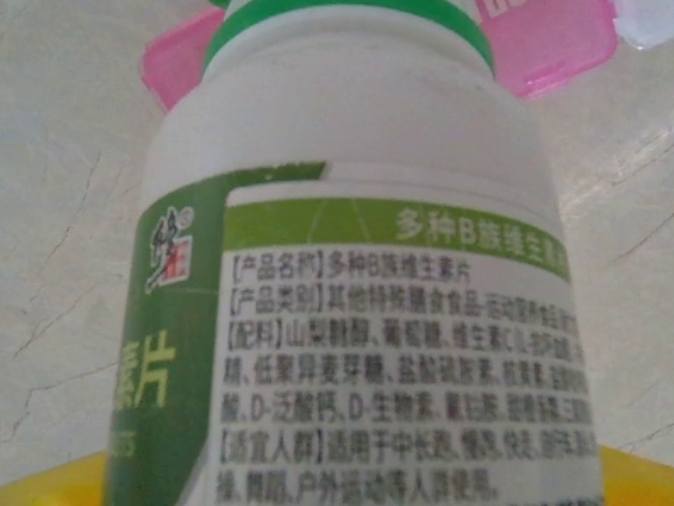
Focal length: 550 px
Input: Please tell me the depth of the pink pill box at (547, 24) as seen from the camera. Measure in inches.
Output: 3.7 inches
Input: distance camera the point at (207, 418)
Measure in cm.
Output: 4.2 centimetres
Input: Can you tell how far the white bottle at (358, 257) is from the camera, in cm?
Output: 4.4 centimetres
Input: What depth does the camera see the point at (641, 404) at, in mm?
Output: 164 millimetres
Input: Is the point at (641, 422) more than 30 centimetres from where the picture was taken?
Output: No
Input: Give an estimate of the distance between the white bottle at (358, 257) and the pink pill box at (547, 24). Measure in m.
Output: 0.074 metres
